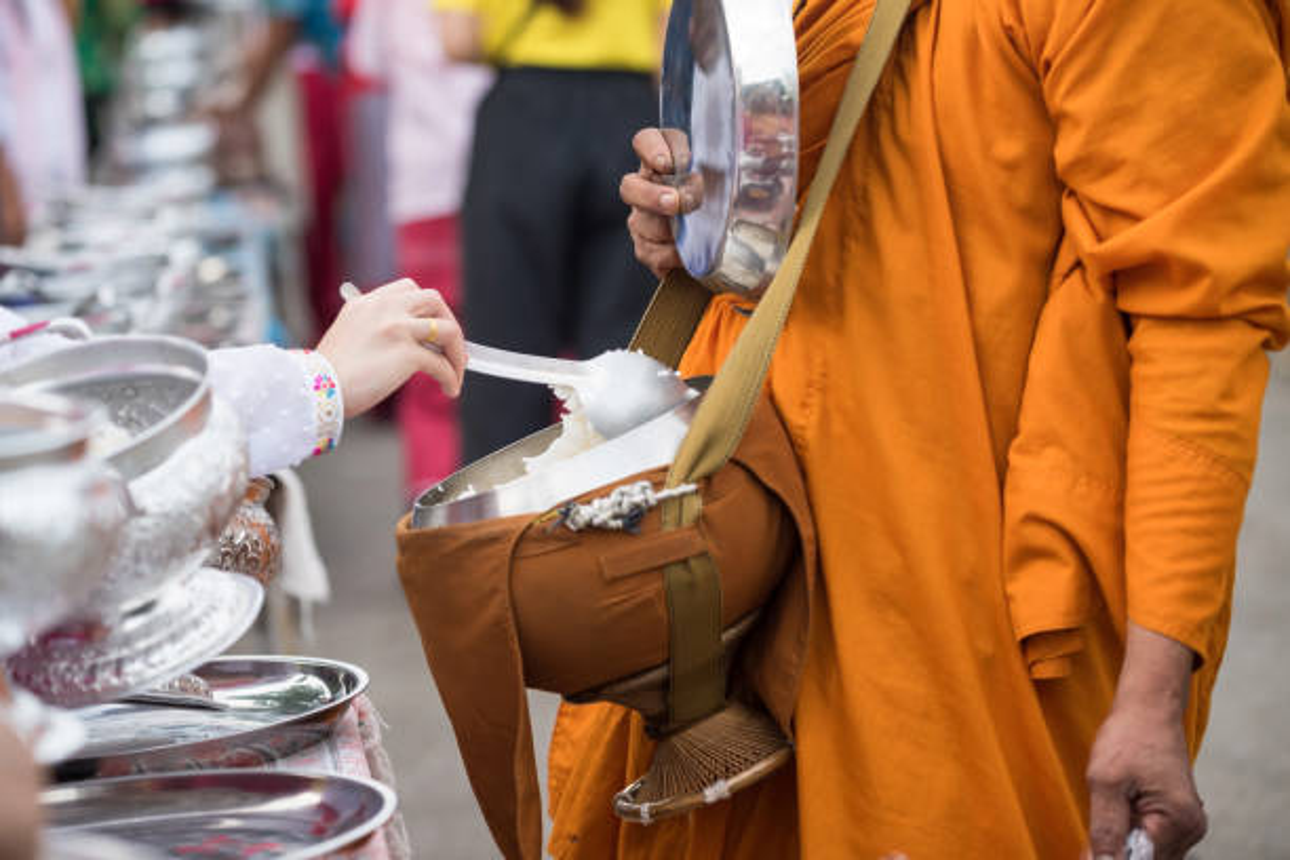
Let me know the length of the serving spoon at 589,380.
I make the serving spoon at 589,380 about 27 cm.
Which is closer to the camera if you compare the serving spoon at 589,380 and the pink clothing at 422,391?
The serving spoon is closer.
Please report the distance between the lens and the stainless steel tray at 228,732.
Roughly 164 cm from the viewpoint.
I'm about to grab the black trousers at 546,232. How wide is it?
Probably around 32 cm.
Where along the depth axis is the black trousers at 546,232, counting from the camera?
Its depth is about 384 cm.
